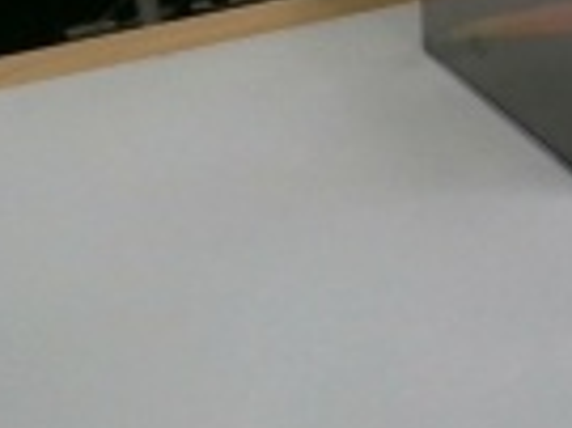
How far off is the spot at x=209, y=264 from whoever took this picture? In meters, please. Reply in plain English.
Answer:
Relative to the camera, the spot at x=209, y=264 sits at a depth of 0.284 meters.
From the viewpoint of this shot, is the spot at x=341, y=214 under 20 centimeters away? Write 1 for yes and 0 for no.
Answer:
0
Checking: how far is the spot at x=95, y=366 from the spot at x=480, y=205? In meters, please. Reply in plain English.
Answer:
From the spot at x=95, y=366 to the spot at x=480, y=205 it is 0.134 meters.
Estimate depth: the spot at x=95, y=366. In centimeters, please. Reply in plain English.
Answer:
The spot at x=95, y=366 appears at a camera distance of 24.8 centimeters.
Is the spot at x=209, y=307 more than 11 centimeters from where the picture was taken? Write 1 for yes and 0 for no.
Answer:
1
